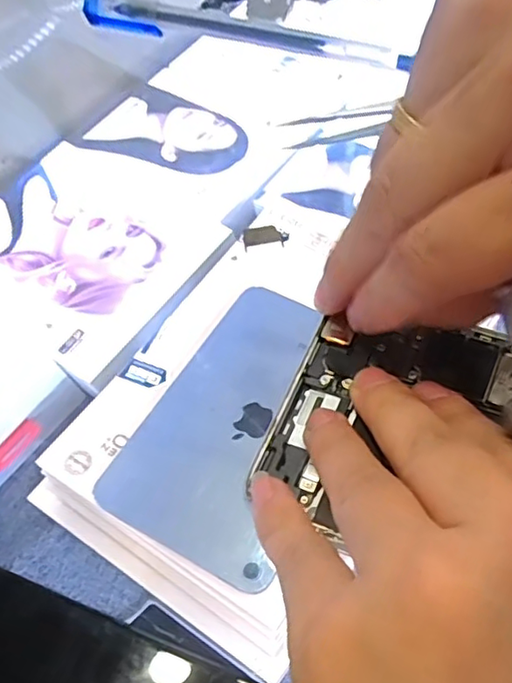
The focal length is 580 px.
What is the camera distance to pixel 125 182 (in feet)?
1.923

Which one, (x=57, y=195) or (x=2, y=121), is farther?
(x=2, y=121)

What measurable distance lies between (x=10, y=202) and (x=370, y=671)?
0.590 m

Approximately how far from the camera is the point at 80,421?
42.5 cm

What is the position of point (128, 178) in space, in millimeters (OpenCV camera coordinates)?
(-108, -137, 591)

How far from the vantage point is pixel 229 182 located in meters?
0.564

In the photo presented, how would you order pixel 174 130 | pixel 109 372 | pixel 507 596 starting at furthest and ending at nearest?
1. pixel 174 130
2. pixel 109 372
3. pixel 507 596

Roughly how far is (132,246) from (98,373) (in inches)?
4.69

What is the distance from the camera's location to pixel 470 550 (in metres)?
0.083

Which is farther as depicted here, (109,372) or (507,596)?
(109,372)

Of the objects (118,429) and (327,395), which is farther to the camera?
(118,429)

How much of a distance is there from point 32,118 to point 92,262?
204 millimetres

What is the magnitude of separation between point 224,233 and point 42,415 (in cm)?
21.1

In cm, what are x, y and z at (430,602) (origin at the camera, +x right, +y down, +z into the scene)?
(2.6, 3.9, 7.8)

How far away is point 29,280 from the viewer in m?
0.536

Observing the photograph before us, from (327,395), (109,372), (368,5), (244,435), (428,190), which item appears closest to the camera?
(428,190)

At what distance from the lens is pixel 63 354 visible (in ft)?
1.612

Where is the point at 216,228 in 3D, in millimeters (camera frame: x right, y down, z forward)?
(-28, -89, 536)

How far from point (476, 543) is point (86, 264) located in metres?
0.492

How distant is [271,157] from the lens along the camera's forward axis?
0.564 meters

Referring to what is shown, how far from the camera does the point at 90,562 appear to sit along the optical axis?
1.449 feet

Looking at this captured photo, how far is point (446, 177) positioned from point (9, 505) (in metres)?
0.459

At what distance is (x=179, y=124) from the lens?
62.5 cm
